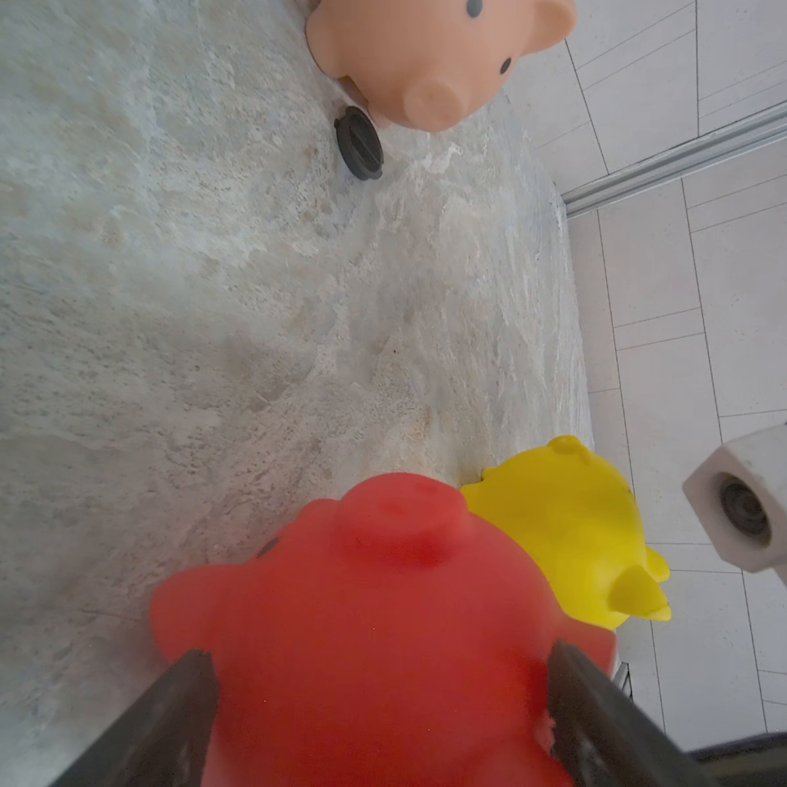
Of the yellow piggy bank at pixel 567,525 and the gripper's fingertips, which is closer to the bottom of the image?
The gripper's fingertips.
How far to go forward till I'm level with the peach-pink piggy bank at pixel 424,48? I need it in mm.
178
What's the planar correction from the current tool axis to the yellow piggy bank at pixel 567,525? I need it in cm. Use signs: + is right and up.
[+10.9, -8.2]
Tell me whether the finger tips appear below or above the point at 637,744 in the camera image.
Above.
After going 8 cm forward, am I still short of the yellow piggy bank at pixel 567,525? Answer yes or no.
Yes.
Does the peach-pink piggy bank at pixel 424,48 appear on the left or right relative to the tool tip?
right
